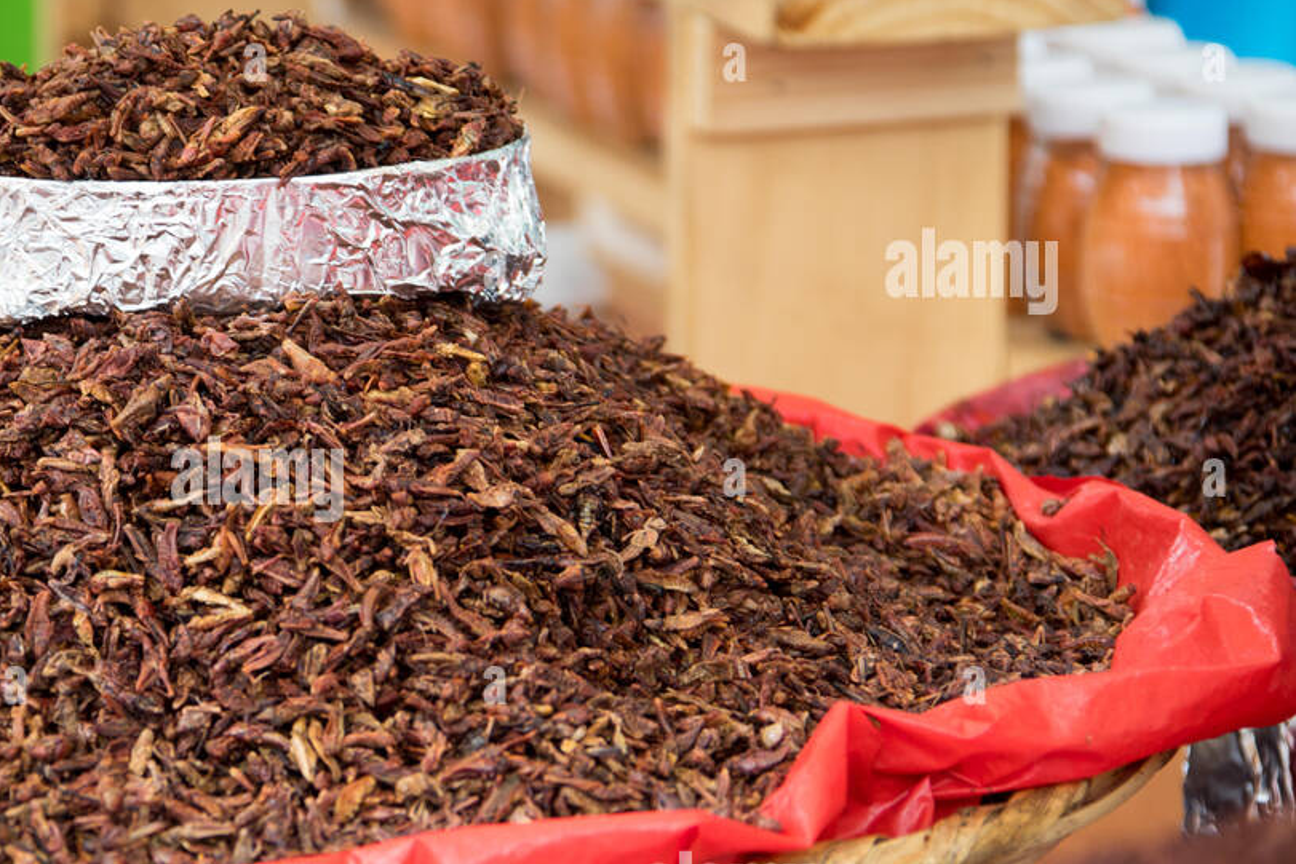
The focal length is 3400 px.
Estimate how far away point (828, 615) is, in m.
1.041
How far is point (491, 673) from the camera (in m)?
0.975
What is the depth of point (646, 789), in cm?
95.1
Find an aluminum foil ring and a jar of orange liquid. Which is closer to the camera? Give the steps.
Aluminum foil ring: at (230, 235), depth ≈ 104.0 cm
Jar of orange liquid: at (1069, 179), depth ≈ 151.5 cm
Compare the depths: 104.0 < 151.5
Closer: aluminum foil ring
